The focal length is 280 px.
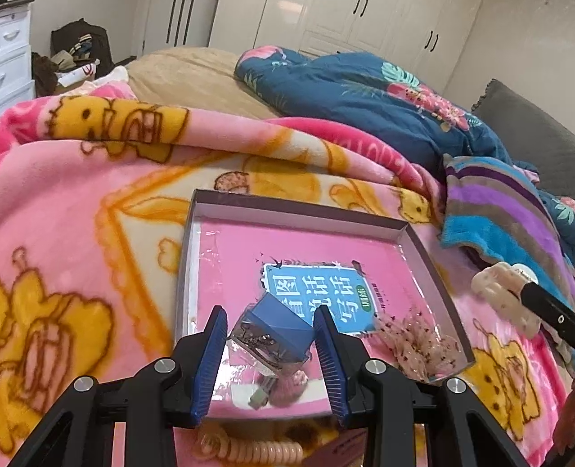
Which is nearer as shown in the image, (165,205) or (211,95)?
(165,205)

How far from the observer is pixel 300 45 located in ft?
6.97

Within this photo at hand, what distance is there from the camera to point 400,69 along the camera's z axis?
597 millimetres

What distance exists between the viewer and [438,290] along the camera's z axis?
1.056 ft

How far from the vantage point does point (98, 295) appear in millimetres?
201

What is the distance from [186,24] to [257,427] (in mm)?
3364

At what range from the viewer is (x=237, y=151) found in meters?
0.41

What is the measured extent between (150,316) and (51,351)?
0.323ft

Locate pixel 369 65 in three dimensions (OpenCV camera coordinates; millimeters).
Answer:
(216, -435, 598)

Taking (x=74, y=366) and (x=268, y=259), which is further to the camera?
(x=268, y=259)

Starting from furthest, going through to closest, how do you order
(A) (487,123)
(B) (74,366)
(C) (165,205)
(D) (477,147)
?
(A) (487,123)
(D) (477,147)
(C) (165,205)
(B) (74,366)

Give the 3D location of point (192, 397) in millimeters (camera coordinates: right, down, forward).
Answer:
(-27, 47, 66)

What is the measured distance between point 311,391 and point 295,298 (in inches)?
3.77

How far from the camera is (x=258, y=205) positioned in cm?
32.2

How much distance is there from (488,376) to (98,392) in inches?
16.66

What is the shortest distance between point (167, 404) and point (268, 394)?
14.3 cm

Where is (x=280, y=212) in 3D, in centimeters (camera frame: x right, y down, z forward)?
(-0.8, -2.5, 33.5)

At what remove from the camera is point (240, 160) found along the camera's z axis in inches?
16.64

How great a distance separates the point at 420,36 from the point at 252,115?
2.57 m

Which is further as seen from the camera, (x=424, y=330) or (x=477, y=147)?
(x=477, y=147)

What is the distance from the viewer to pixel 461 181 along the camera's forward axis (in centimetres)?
41.8

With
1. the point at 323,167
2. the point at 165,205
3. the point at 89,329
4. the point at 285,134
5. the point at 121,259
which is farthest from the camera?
the point at 323,167

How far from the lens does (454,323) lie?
0.934 ft
